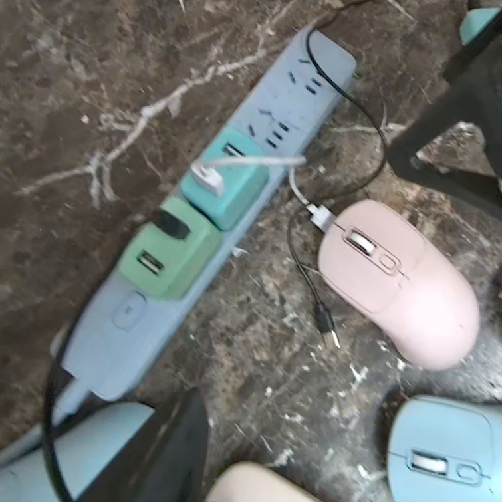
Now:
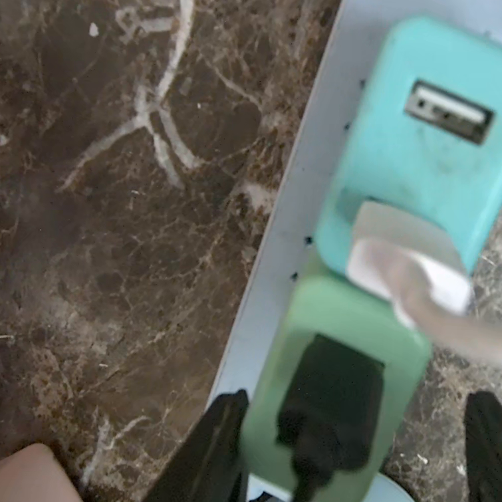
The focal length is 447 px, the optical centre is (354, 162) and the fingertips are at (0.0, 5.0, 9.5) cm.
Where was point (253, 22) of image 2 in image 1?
[172, 139]
